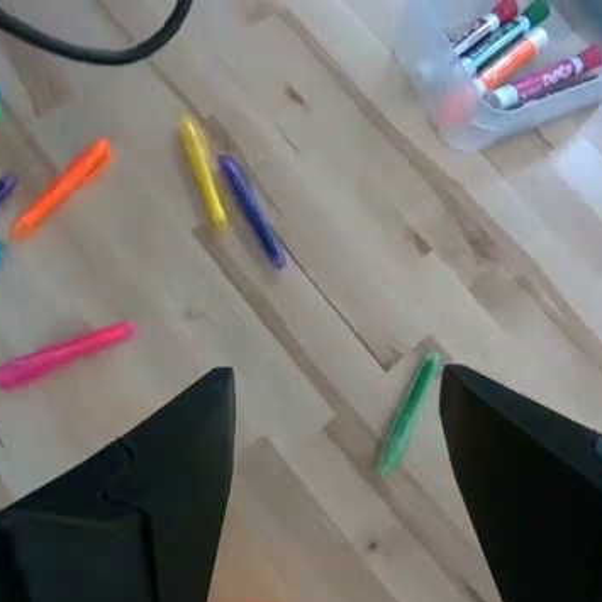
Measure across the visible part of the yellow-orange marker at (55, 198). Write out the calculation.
True size ≈ 8.6 cm
Opposite edges: (15, 238), (109, 145)
Size in the image = √((109 − 15)² + (238 − 145)²) = 132 px
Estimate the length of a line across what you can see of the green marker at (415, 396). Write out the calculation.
True size ≈ 8.7 cm
Opposite edges: (382, 475), (434, 354)
Size in the image = √((434 − 382)² + (475 − 354)²) = 132 px
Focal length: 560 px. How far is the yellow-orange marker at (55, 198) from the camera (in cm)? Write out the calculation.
Distance from the camera = focal length × true size / size in the image = 560 × 8.6 / 132 = 36.5 cm
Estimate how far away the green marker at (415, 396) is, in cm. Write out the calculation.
Distance from the camera = focal length × true size / size in the image = 560 × 8.7 / 132 = 36.9 cm
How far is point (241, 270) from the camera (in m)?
0.369
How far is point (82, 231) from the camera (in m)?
0.358
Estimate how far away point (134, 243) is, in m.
0.362
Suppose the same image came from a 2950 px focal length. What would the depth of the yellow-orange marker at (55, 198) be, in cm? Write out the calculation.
Distance from the camera = focal length × true size / size in the image = 2950 × 8.6 / 132 = 192.2 cm
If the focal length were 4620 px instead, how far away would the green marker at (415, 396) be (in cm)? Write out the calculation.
Distance from the camera = focal length × true size / size in the image = 4620 × 8.7 / 132 = 304.5 cm
